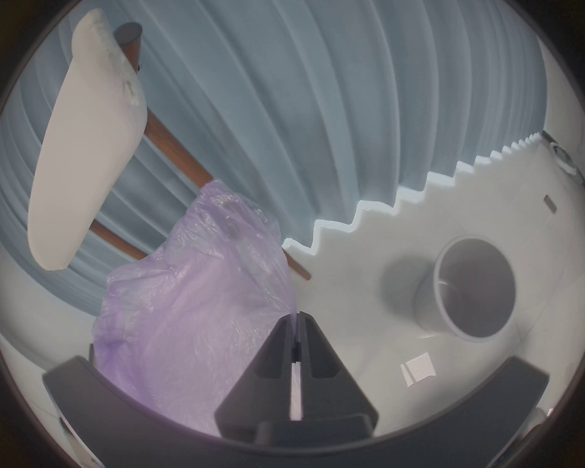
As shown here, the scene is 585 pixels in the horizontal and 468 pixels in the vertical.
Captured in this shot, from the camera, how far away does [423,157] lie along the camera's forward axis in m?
0.424

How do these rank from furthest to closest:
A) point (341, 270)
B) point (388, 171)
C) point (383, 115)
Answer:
1. point (341, 270)
2. point (388, 171)
3. point (383, 115)

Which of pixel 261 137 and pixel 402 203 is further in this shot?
pixel 402 203

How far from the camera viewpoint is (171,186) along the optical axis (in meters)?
0.332

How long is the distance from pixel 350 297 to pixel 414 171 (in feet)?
1.744

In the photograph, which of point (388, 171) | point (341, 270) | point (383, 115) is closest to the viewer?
point (383, 115)

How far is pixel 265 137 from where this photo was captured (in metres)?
0.331

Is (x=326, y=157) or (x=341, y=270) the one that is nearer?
(x=326, y=157)

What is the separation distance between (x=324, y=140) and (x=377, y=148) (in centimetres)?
18.4

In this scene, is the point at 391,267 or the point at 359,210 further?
the point at 359,210

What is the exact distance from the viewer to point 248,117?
0.282 meters

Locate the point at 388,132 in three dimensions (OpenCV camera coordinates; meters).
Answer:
(0.266, -0.282, 0.349)

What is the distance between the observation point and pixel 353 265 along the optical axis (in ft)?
1.837

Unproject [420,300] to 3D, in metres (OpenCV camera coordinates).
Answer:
(0.359, 0.185, 0.351)

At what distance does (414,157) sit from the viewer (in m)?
0.446

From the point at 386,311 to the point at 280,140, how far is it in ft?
1.962

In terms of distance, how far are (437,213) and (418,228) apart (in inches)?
5.21

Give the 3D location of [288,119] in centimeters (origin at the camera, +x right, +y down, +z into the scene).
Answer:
(-1.0, -28.0, 33.1)

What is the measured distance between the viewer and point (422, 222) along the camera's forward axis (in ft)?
1.729

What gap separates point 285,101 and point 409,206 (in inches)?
24.71

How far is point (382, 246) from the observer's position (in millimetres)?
553

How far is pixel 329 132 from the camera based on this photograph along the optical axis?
334mm

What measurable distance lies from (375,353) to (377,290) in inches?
7.98
